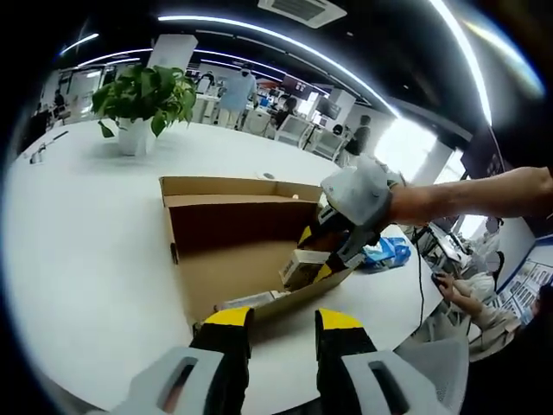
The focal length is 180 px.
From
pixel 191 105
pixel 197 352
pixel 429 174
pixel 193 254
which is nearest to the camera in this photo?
pixel 197 352

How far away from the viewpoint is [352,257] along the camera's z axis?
24.4 centimetres

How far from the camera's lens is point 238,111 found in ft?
7.609

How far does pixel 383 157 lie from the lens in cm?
426.4

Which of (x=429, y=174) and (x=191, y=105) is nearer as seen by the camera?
(x=191, y=105)

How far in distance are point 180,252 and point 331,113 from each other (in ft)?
12.487

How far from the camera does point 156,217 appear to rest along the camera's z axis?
28.4 centimetres

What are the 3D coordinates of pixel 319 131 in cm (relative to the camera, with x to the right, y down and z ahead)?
(65.4, -175.3, 306.4)

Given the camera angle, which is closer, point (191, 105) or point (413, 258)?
point (191, 105)

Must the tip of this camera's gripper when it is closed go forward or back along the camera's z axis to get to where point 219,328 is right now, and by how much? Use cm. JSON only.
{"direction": "back", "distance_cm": 5.3}

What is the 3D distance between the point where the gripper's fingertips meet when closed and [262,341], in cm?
13.6

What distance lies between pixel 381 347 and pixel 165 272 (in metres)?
0.394

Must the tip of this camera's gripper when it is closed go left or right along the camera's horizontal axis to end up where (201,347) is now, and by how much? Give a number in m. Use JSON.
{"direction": "left", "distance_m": 0.030}

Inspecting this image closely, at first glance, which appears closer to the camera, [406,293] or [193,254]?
[193,254]

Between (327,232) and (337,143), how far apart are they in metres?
3.289

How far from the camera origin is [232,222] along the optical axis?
0.930 feet

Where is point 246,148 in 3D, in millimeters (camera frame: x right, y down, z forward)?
(-171, -347, 760)

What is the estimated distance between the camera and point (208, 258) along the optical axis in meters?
0.270

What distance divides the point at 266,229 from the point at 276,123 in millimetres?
2655

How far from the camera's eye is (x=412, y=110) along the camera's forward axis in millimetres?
3013

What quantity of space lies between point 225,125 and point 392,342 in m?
2.993

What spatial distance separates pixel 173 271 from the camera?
0.746 feet

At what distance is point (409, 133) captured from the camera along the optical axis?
3543 mm

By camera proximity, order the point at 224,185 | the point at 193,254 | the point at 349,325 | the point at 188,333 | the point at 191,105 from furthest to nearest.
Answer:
the point at 191,105
the point at 224,185
the point at 193,254
the point at 188,333
the point at 349,325

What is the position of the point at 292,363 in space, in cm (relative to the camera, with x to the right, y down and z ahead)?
(1.1, 18.6, 19.4)

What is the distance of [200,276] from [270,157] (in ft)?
2.148

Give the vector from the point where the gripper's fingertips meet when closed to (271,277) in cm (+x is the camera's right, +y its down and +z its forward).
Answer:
(-1.9, 3.6, 17.1)
